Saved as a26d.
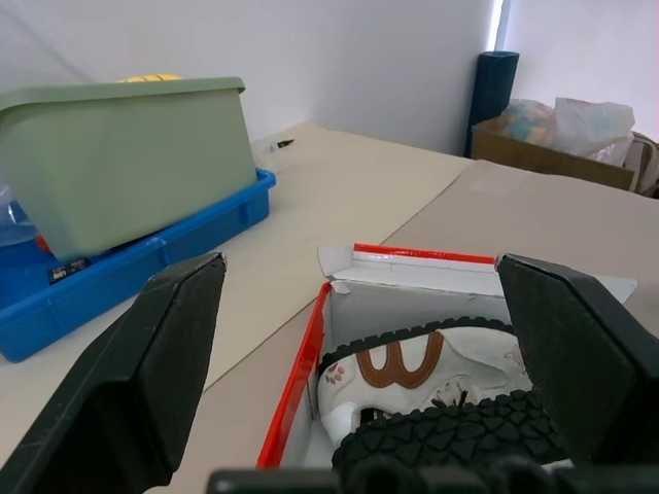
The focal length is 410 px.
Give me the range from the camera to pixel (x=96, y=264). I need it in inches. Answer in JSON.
{"estimate_in": 15.2}

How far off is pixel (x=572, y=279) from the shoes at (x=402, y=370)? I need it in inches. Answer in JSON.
{"estimate_in": 8.3}

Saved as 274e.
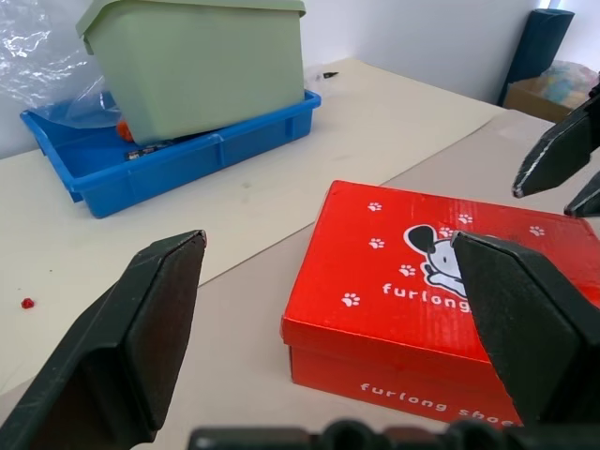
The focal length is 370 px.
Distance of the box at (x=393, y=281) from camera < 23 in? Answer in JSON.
{"estimate": true}

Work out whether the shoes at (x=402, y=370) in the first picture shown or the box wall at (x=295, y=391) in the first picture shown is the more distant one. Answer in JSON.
{"estimate": "shoes"}

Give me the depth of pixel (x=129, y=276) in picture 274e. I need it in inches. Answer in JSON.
{"estimate_in": 2.8}

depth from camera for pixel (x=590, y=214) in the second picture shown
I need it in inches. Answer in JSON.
{"estimate_in": 6.5}

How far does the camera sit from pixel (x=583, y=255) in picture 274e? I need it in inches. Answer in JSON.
{"estimate_in": 9.9}

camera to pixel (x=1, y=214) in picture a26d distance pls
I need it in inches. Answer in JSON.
{"estimate_in": 17.4}

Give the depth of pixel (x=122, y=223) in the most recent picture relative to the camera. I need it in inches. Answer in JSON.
{"estimate_in": 16.2}

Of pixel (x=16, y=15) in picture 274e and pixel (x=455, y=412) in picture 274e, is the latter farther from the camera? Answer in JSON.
{"estimate": false}

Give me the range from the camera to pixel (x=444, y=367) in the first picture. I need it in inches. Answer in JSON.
{"estimate_in": 10.7}

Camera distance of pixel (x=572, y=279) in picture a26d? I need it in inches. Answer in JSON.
{"estimate_in": 2.9}

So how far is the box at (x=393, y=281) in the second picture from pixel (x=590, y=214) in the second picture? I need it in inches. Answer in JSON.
{"estimate_in": 4.3}

